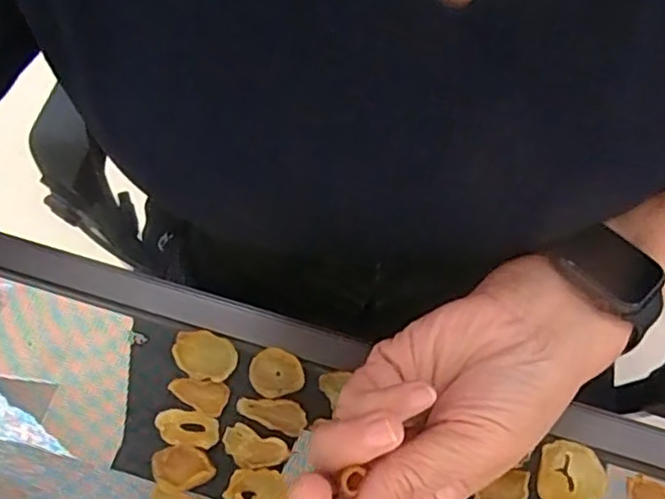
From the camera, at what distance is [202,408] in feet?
1.032

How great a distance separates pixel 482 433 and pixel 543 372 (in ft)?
0.125

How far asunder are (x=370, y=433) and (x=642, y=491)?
0.154 m

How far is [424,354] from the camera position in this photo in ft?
0.864

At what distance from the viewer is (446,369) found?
0.858ft

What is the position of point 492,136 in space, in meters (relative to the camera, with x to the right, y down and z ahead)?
(0.100, -0.071, 0.391)

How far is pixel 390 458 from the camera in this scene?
23.2 cm

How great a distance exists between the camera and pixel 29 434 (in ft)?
2.379

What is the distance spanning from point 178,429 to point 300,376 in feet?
0.218

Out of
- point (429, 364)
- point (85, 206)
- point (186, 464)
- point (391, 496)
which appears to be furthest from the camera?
point (85, 206)

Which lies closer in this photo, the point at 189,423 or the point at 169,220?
the point at 189,423

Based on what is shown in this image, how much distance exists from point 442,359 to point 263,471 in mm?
108

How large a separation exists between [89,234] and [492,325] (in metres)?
0.318

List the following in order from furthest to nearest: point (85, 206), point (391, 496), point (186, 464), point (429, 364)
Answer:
point (85, 206) > point (186, 464) > point (429, 364) > point (391, 496)

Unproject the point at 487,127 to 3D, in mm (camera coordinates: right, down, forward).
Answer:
(96, -76, 391)

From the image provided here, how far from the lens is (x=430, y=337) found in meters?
0.264

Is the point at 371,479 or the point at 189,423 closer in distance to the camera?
the point at 371,479

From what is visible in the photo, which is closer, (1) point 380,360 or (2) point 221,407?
(1) point 380,360

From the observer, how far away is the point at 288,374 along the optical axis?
318mm

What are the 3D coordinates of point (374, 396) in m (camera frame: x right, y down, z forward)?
(0.016, 0.056, 0.238)

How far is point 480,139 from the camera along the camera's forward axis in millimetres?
393

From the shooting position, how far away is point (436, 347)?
0.863 ft

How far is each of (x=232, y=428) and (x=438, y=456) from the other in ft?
0.403
